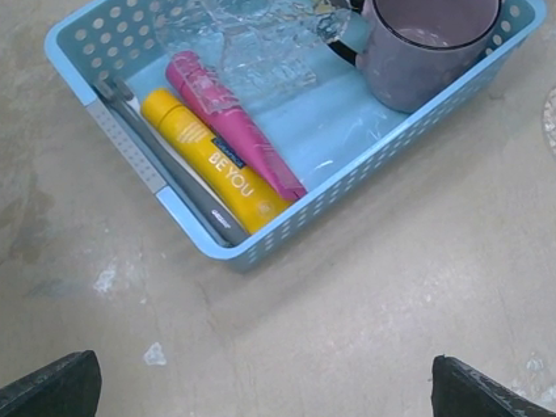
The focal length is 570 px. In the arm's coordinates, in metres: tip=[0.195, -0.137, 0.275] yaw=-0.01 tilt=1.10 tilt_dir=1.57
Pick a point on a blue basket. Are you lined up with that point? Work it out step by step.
Blue basket: pixel (101, 45)
Where the gripper would land if lowered vertically: (286, 403)
Offset right in the picture ≈ -0.139 m
Offset up in the picture ≈ 0.257 m
Picture right, in the arm's axes = (cos(yaw), sin(yaw)) = (cos(-0.01), sin(-0.01)) = (1.000, -0.010)
Picture up, in the arm's axes = (-sin(yaw), cos(yaw)) = (0.010, 1.000)
Move = offset right · picture right + offset up · picture up = -0.139 · (1.000, -0.010) + 0.257 · (0.010, 1.000) = (-0.136, 0.258) m
New position = tip + move = (0.195, -0.137) + (-0.136, 0.258) = (0.059, 0.121) m
Distance to move = √((-0.136)² + 0.258²) = 0.292 m
Lined up (within 0.02 m)? 0.292 ≥ 0.02, so no
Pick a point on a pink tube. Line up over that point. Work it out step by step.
Pink tube: pixel (193, 79)
Where the gripper would land if lowered vertically: (286, 403)
Offset right in the picture ≈ -0.072 m
Offset up in the picture ≈ 0.238 m
Picture right, in the arm's axes = (cos(yaw), sin(yaw)) = (cos(-0.01), sin(-0.01)) = (1.000, -0.010)
Picture up, in the arm's axes = (-sin(yaw), cos(yaw)) = (0.010, 1.000)
Move = offset right · picture right + offset up · picture up = -0.072 · (1.000, -0.010) + 0.238 · (0.010, 1.000) = (-0.070, 0.239) m
New position = tip + move = (0.195, -0.137) + (-0.070, 0.239) = (0.125, 0.102) m
Distance to move = √((-0.070)² + 0.239²) = 0.249 m
Lined up to begin with (within 0.02 m)? 0.249 ≥ 0.02, so no
